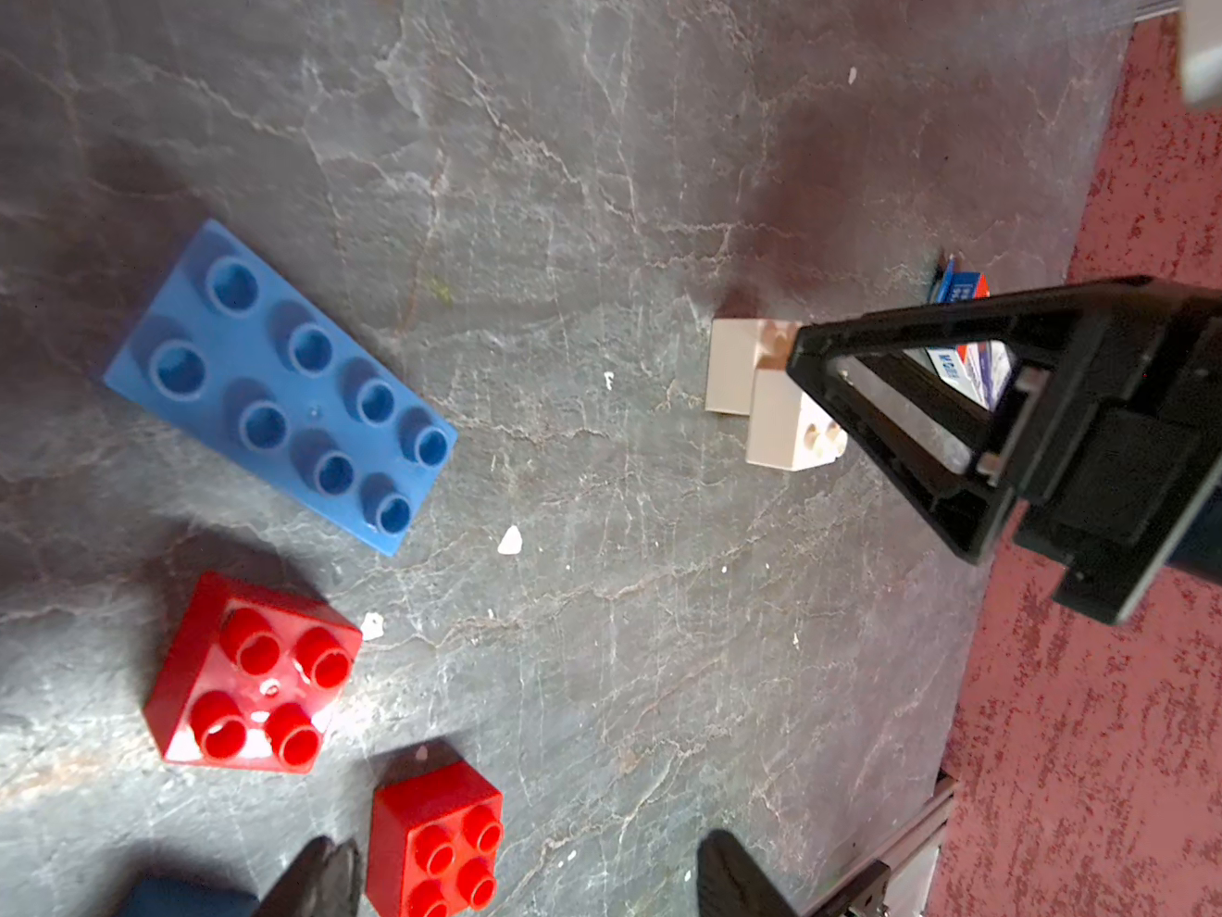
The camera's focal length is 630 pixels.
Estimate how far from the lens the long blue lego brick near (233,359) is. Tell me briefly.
Around 0.112 metres.
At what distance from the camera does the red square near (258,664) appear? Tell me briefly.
It's 0.123 metres away.
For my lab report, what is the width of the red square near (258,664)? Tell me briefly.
Just about 0.032 metres.
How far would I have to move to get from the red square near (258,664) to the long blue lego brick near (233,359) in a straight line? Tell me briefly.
Close to 0.055 metres.
